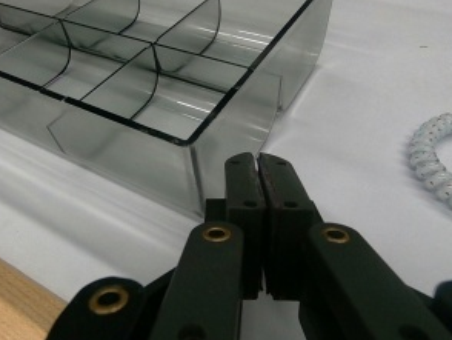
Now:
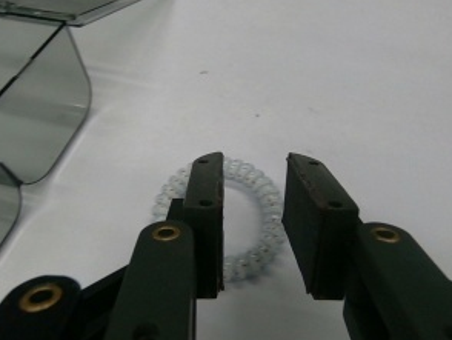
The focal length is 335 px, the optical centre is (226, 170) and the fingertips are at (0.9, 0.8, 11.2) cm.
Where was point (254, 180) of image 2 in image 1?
out of view
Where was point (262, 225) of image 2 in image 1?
out of view
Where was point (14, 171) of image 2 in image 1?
[282, 91]
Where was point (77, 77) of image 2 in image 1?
[323, 27]
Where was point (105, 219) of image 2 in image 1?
[351, 152]
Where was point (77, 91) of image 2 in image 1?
[315, 42]
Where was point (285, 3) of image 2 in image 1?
out of view
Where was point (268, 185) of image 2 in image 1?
out of view
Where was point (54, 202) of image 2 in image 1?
[295, 132]
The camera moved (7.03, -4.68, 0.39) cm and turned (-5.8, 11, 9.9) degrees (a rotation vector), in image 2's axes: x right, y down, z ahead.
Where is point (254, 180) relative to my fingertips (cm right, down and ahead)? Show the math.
In image 1: out of view, so can't triangulate
Depth ≈ 13.7 cm
Right of the camera = (x − centre x) × depth ÷ focal length = (254 − 226) × 13.7 ÷ 335 = 1.1 cm
Down from the camera = (y − centre y) × depth ÷ focal length = (180 − 170) × 13.7 ÷ 335 = 0.4 cm
From the fingertips = (right, down, depth) − fingertips = (1.1, 0.4, 13.7) − (0.9, 0.8, 11.2) = (0.2, -0.4, 2.5) cm
Between the fingers? no
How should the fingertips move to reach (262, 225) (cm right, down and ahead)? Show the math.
In image 1: out of view, so can't triangulate
Depth ≈ 13.3 cm
Right of the camera = (x − centre x) × depth ÷ focal length = (262 − 226) × 13.3 ÷ 335 = 1.4 cm
Down from the camera = (y − centre y) × depth ÷ focal length = (225 − 170) × 13.3 ÷ 335 = 2.2 cm
From the fingertips = (right, down, depth) − fingertips = (1.4, 2.2, 13.3) − (0.9, 0.8, 11.2) = (0.5, 1.4, 2.1) cm
Between the fingers? no
